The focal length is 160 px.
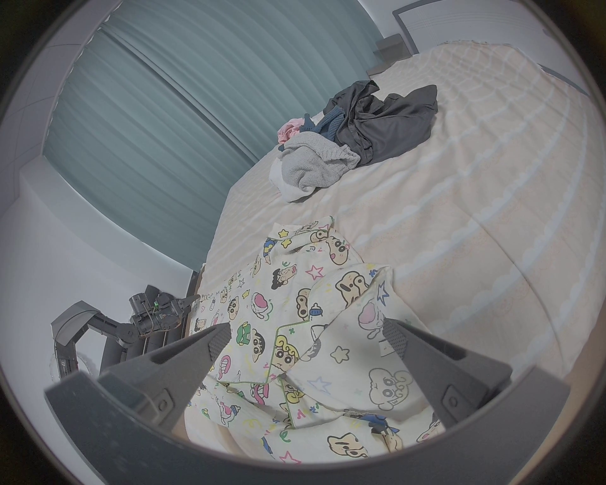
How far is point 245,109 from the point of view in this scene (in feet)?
3.448

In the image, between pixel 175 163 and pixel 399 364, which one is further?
pixel 175 163

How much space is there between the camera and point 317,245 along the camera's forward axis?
0.286m

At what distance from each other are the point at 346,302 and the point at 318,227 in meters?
0.143

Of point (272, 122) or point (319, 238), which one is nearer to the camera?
point (319, 238)

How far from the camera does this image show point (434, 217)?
0.184 metres

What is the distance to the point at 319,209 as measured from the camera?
350 mm

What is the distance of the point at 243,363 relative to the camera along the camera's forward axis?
0.231 meters

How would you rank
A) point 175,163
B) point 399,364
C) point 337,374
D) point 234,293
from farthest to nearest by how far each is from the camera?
point 175,163
point 234,293
point 337,374
point 399,364

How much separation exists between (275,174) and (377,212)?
334mm

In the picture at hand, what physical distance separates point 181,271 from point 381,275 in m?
2.348

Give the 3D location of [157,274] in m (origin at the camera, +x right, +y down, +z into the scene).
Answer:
(-1.685, 0.373, 1.488)

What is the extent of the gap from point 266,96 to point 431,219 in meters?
1.484

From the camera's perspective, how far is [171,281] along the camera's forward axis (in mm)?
1618

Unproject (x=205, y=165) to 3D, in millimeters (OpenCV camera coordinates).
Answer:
(-890, -708, 1281)

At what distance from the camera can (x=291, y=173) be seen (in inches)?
15.19

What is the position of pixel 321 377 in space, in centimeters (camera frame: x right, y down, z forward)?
(2.3, 16.2, 16.2)

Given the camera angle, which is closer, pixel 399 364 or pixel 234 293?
pixel 399 364

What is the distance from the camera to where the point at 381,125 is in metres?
0.300

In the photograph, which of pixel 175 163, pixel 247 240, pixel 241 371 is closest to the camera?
pixel 241 371

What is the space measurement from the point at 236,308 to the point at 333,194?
1.100 ft

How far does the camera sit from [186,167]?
123.4 cm

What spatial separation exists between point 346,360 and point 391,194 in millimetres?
255
